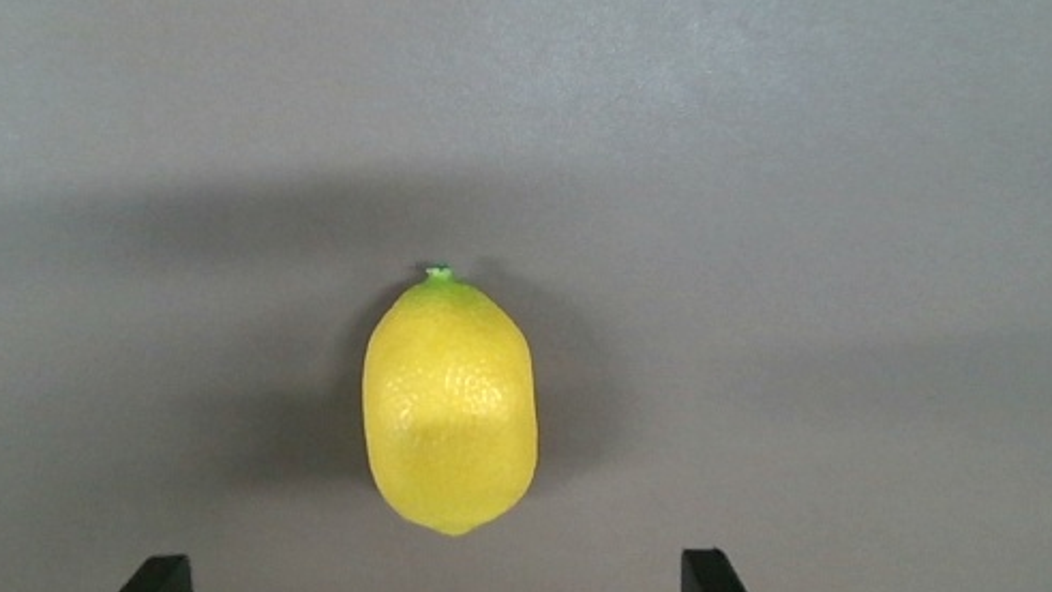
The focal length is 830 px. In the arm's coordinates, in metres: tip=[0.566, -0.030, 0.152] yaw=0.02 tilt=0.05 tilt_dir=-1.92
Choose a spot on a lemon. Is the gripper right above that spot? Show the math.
Lemon: pixel (451, 406)
Going straight down, the gripper lands at: (462, 397)
Error right in the image ≈ -0.004 m
Error up in the image ≈ -0.003 m
Image right, in the arm's axes = (cos(yaw), sin(yaw)) = (cos(0.02), sin(0.02)) = (1.000, 0.020)
Image up, in the arm's axes = (-sin(yaw), cos(yaw)) = (-0.020, 1.000)
Move = error right × image right + error up × image up = -0.004 × (1.000, 0.020) + (-0.003) × (-0.020, 1.000) = (-0.004, -0.003) m
Target = tip + move = (0.566, -0.030) + (-0.004, -0.003) = (0.562, -0.033) m
Distance to move = √((-0.004)² + (-0.003)²) = 0.005 m
Lined up (within 0.02 m)? 0.005 < 0.02, so yes
